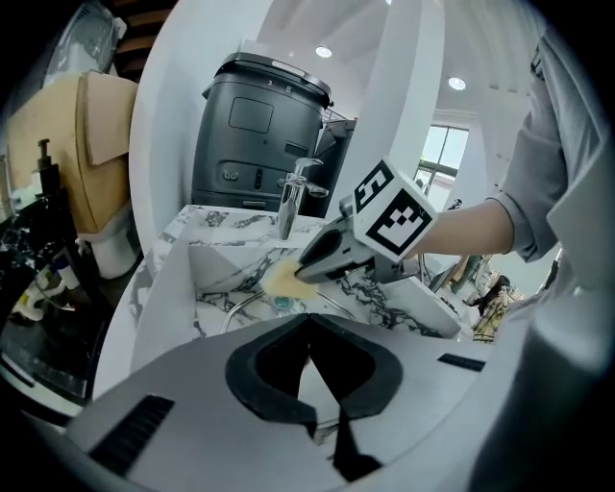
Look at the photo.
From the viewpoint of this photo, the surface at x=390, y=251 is 0.134 m away.
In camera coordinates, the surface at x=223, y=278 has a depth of 0.292 m.
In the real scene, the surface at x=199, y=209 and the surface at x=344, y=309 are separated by 0.431 m, point to point.
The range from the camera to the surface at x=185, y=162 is 0.635 m.
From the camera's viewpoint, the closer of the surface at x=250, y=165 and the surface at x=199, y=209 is the surface at x=199, y=209.
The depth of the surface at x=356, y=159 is 0.568 m.
